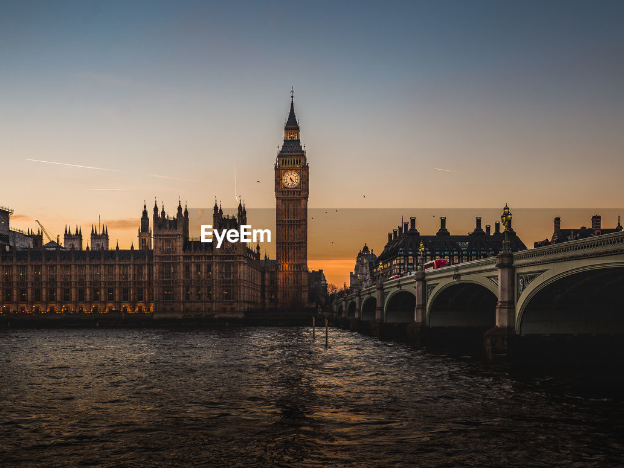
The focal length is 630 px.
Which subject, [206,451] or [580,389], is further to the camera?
[580,389]

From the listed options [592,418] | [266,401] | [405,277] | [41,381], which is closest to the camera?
[592,418]

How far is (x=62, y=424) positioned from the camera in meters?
26.0

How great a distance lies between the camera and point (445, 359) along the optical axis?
162ft

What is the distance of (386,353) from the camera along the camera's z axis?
5689 centimetres

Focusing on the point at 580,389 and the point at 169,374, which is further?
the point at 169,374

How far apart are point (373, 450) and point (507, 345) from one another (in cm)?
2332

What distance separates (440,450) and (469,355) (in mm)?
31291

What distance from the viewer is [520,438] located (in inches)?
921

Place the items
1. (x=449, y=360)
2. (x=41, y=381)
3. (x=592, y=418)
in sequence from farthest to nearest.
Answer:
1. (x=449, y=360)
2. (x=41, y=381)
3. (x=592, y=418)

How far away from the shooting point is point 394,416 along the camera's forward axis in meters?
27.6

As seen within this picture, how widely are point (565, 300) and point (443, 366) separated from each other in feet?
31.1

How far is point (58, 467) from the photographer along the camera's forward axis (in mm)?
19865

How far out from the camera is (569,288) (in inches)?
1556

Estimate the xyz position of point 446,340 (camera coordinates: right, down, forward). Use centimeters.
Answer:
(1316, 1040, 6154)

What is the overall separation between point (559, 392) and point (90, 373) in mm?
29976

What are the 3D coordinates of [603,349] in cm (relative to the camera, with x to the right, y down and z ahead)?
(2053, 818, 4461)

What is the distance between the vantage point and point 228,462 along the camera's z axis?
2044 centimetres

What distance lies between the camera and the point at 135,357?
180 feet

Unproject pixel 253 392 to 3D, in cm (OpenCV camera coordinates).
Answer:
(-322, 873, 3438)

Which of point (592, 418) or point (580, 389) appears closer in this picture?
point (592, 418)

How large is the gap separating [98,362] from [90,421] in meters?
25.7

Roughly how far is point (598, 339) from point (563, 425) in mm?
21586
